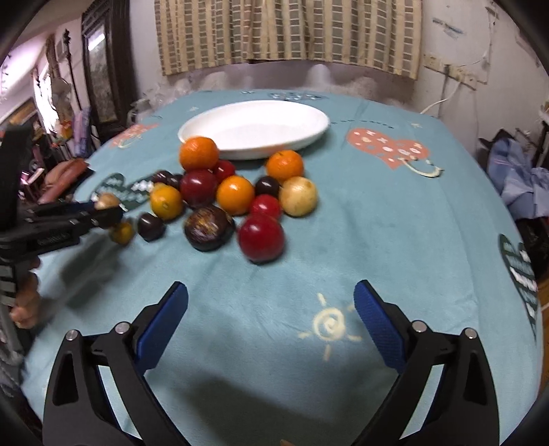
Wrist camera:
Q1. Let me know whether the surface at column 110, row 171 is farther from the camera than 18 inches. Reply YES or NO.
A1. NO

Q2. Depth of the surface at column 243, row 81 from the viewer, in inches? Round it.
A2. roughly 40 inches

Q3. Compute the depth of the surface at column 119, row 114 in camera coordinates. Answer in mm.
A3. roughly 1103 millimetres

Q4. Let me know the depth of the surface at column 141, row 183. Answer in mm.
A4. roughly 268 millimetres

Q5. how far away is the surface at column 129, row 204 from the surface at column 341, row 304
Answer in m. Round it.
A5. roughly 0.27 metres

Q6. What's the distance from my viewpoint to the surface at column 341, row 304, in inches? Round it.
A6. roughly 6 inches

